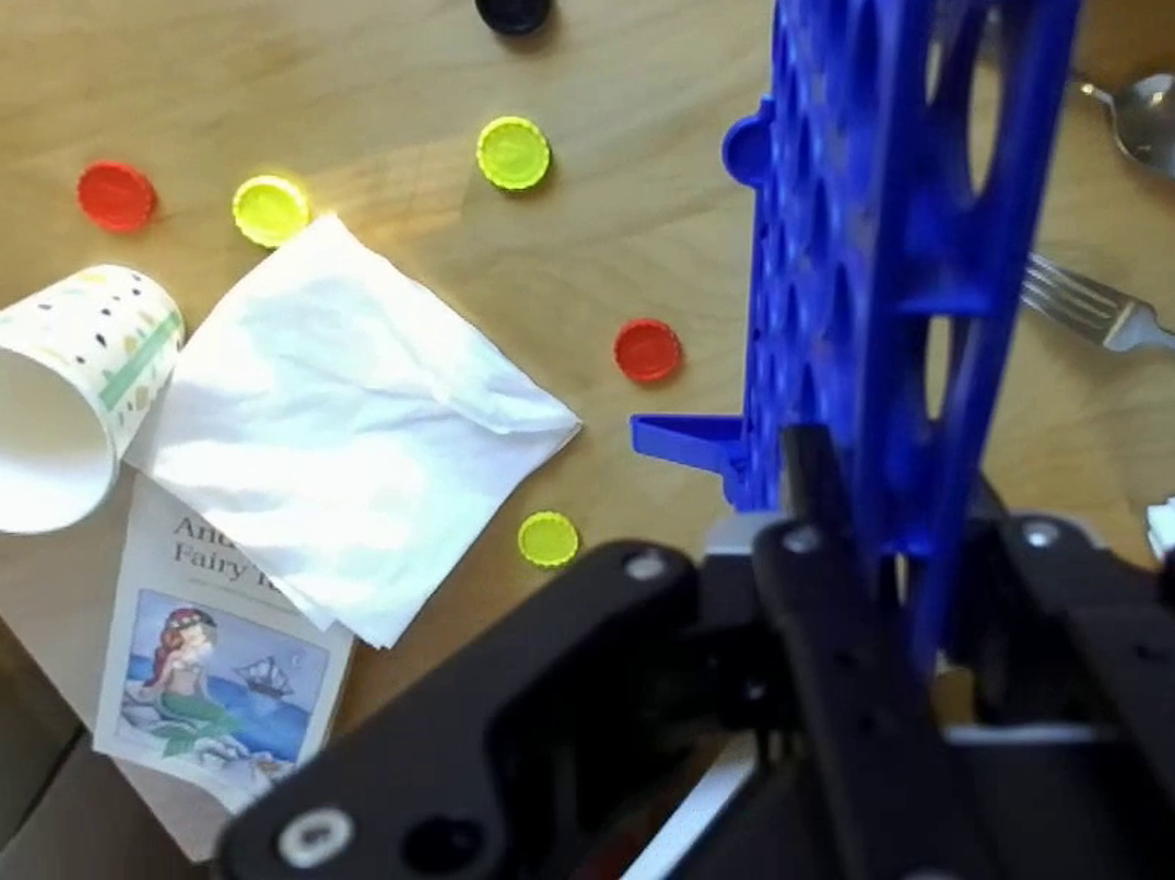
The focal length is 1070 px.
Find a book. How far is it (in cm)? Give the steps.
Position in the image: (223, 669)
Opposite edges: (114, 611), (333, 709)
Span in the image = sqrt((333 - 114)**2 + (709 - 611)**2) = 240 px
Actual span ~ 12.7 cm
Depth = focal length * actual span / span in the image = 1070 * 12.7 / 240 = 56.6 cm
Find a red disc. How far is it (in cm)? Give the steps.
Position in the image: (113, 186)
Opposite edges: (78, 196), (154, 196)
Span in the image = 154 - 78 = 76 px
Actual span ~ 3.4 cm
Depth = focal length * actual span / span in the image = 1070 * 3.4 / 76 = 47.9 cm
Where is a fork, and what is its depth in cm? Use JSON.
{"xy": [1089, 306], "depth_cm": 51.4}
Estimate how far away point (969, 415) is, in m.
0.121
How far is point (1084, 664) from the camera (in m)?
0.096
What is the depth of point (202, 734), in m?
0.597
